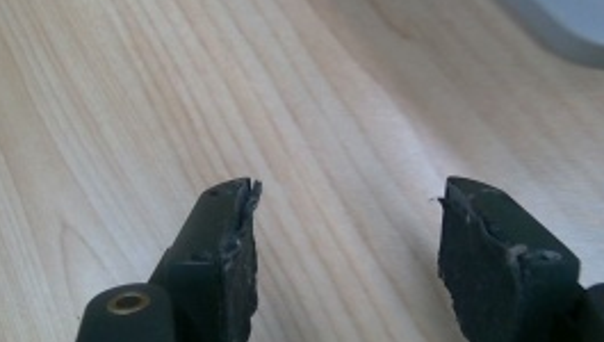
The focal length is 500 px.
For this image, determine the depth of the spot at pixel 46,131. Measure in millimeters. Answer: Around 182 millimetres.
Which of the spot at pixel 140,292 and the spot at pixel 295,167 is at the front, depth-wise? Answer: The spot at pixel 140,292.
Which has the larger distance to the camera, the spot at pixel 454,329 or the spot at pixel 368,58? Answer: The spot at pixel 368,58.
Find the depth of the spot at pixel 400,274. Measure in millimeters. Answer: Around 137 millimetres.
